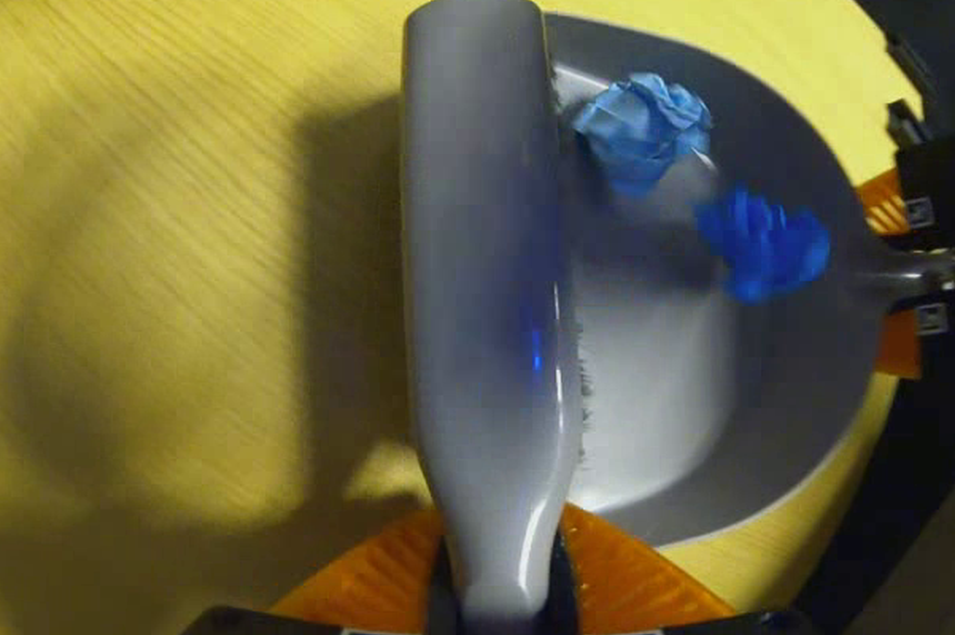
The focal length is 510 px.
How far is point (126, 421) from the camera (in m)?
0.129
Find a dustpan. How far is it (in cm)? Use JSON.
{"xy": [699, 397], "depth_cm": 19.0}
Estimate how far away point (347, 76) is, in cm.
17.3
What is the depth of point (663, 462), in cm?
17.9
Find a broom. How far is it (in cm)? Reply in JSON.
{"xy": [490, 237], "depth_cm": 9.1}
